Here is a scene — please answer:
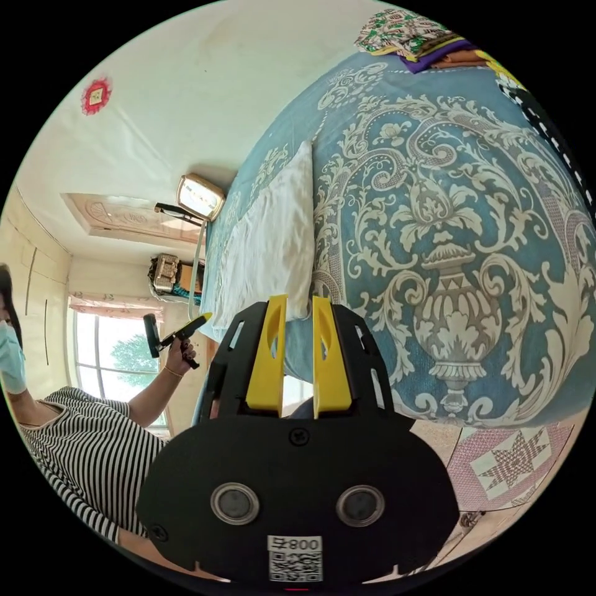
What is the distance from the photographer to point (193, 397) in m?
3.288

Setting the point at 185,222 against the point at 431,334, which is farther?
the point at 185,222

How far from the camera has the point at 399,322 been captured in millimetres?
164

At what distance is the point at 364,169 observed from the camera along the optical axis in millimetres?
223

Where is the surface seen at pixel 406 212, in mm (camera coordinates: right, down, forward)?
(127, -107, 169)

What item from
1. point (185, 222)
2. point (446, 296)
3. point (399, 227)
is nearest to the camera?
point (446, 296)

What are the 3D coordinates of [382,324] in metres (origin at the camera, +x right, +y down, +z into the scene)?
(0.091, 0.025, 0.178)

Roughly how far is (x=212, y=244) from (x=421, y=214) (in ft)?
5.155

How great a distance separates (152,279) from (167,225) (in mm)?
1215

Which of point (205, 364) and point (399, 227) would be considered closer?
point (399, 227)

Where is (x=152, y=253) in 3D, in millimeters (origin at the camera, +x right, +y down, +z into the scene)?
(-2698, -875, 2407)

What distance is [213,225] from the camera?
148.6cm

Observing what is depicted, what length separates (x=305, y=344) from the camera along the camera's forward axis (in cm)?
27.4

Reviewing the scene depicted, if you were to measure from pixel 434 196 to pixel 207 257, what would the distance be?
168.9cm

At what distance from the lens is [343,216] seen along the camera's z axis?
0.251m

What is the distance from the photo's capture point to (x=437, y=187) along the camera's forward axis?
135mm

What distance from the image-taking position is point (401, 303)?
0.165m

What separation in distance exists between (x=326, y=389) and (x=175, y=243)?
3.234m

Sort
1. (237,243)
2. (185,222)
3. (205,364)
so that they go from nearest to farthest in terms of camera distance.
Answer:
(237,243) → (185,222) → (205,364)

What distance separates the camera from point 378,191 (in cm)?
20.2

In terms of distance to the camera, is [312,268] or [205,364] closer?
[312,268]

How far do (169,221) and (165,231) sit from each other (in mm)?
392

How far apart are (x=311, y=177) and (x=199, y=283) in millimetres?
3226
